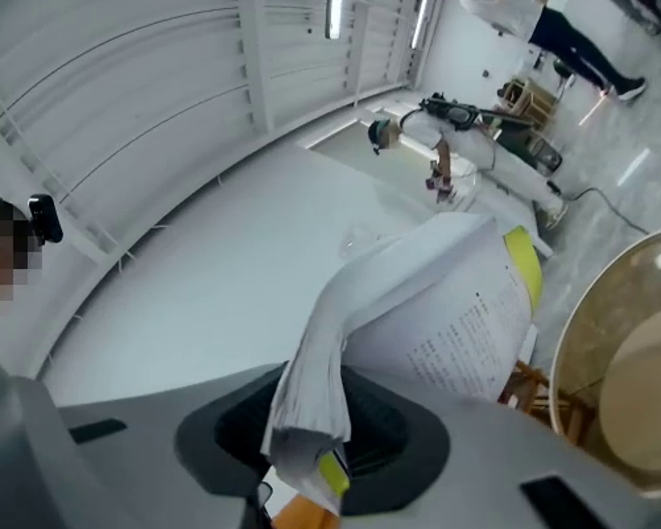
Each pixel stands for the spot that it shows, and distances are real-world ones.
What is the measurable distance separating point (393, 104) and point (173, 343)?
5.290 m

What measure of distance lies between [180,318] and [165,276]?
15.85 inches

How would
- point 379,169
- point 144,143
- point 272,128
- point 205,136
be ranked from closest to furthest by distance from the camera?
1. point 144,143
2. point 205,136
3. point 272,128
4. point 379,169

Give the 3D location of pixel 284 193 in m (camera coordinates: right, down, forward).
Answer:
(-0.417, -0.658, 1.748)

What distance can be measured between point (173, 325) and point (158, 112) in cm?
164.3

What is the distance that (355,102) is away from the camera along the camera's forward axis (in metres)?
2.992

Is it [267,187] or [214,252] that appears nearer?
[214,252]

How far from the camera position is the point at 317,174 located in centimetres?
191.4

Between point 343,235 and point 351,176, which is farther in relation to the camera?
point 351,176

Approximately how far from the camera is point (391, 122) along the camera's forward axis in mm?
1401

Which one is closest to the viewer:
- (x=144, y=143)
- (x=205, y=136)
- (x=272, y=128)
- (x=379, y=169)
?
(x=144, y=143)

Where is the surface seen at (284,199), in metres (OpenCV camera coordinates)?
(-0.405, -0.579, 1.703)

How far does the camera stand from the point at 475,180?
1.274 m

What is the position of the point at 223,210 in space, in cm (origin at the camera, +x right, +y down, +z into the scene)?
(-94.5, -49.1, 160.6)

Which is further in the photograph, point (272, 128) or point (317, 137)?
point (317, 137)

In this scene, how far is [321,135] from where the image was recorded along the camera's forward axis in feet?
8.382

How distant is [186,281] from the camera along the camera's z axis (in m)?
1.253

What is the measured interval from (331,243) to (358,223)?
0.999 feet

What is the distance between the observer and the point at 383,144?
1456 millimetres

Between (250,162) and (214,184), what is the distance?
46.9 cm

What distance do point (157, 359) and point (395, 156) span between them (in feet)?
11.239

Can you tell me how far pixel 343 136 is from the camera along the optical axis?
2812mm

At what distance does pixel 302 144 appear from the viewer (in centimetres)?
228.9
